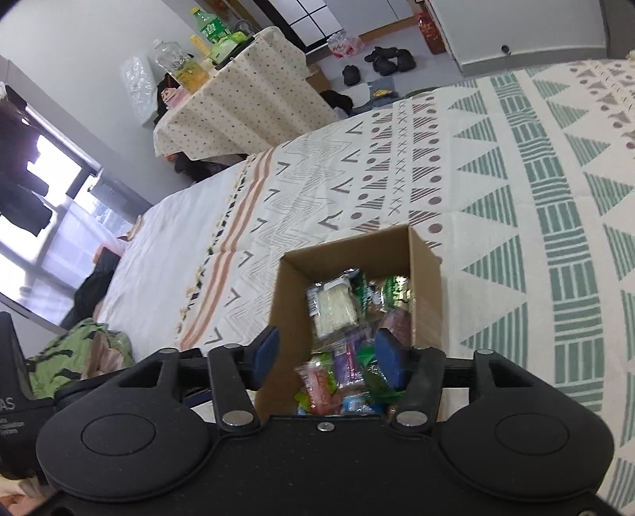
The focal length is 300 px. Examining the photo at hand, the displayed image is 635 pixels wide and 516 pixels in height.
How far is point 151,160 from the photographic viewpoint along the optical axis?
1.418m

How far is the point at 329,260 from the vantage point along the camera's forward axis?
316 mm

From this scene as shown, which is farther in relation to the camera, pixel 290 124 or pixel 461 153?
pixel 290 124

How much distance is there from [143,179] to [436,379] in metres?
1.818

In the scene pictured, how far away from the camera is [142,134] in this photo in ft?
4.426

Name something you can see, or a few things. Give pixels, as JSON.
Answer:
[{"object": "green packet", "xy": [381, 377]}]

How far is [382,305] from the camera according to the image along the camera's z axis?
0.292 meters

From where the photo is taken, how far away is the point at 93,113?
3.502 feet

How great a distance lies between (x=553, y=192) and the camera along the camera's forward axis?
273 millimetres

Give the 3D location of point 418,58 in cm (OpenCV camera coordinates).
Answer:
(57.6, -125.7, 146.3)

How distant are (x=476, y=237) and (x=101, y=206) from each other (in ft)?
9.392

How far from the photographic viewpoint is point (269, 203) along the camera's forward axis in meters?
0.609

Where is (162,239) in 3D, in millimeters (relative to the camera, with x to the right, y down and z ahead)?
(-538, -72, 877)

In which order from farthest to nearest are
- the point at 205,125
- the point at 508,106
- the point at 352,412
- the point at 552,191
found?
the point at 205,125
the point at 508,106
the point at 552,191
the point at 352,412

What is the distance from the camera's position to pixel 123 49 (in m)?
1.087

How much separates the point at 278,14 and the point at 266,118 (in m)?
2.619

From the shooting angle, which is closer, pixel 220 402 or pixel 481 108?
pixel 220 402

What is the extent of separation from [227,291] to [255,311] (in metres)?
0.114
